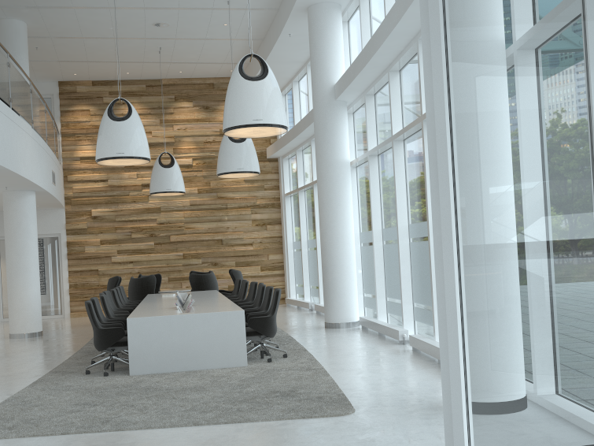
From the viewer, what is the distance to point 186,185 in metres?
20.2

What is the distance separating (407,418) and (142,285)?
10.8 m

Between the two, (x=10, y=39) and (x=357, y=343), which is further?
(x=10, y=39)

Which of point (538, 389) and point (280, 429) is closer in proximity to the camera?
point (538, 389)

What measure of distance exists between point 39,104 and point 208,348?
8634mm

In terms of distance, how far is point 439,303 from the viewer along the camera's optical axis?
4016 millimetres

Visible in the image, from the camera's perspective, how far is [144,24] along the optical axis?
15.6m

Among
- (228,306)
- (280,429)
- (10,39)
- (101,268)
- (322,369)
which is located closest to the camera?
(280,429)

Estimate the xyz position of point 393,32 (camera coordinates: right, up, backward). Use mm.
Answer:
(1282, 2517, -9356)

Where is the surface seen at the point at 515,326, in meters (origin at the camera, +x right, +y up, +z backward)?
(1.15, -0.55, -3.67)

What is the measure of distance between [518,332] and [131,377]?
6053 millimetres

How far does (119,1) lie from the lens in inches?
557

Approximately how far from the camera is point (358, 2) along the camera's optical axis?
13.2m

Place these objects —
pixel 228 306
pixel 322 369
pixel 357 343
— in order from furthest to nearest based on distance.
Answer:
pixel 357 343
pixel 228 306
pixel 322 369

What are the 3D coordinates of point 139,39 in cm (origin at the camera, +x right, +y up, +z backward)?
(-372, 432, -1663)

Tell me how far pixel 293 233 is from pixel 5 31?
30.1 feet

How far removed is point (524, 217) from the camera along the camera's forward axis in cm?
364

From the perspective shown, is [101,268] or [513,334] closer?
[513,334]

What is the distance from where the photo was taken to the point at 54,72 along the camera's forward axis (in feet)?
62.1

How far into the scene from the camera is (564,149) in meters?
3.49

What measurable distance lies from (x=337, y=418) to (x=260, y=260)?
14.5 m

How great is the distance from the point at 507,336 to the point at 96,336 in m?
6.45

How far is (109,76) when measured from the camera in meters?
19.7
